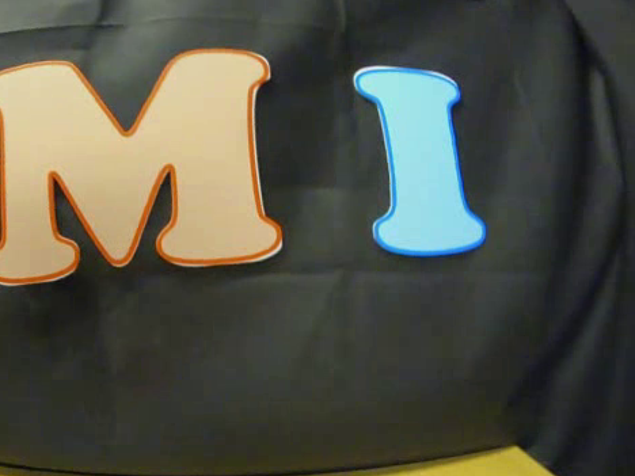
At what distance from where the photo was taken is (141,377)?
47.9 centimetres

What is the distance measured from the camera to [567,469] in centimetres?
61.0

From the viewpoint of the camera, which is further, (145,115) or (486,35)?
(486,35)

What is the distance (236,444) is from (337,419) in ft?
0.46

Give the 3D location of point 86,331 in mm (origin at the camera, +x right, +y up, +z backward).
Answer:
(-279, -123, -464)

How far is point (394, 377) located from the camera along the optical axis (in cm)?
54.7

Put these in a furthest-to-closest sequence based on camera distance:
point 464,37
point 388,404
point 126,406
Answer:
1. point 464,37
2. point 388,404
3. point 126,406

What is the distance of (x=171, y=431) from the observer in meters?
0.48

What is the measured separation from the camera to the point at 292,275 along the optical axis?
1.732ft

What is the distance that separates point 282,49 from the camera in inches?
21.70

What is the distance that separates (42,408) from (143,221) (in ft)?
1.03

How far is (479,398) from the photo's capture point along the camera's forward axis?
1.899 ft

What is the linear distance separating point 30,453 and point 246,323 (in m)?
0.38

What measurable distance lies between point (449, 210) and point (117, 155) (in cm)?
43.4

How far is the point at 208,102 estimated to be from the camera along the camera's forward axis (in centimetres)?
51.1

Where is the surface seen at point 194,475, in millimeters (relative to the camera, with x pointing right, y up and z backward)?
(-158, -367, -497)

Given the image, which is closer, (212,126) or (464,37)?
(212,126)

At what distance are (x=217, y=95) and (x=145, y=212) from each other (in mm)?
190

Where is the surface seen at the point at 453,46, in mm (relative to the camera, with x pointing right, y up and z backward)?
(242, 370, -645)

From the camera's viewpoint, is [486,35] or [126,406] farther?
[486,35]

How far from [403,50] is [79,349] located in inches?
26.17

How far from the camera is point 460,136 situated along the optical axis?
60.9 cm

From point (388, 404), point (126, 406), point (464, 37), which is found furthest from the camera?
point (464, 37)
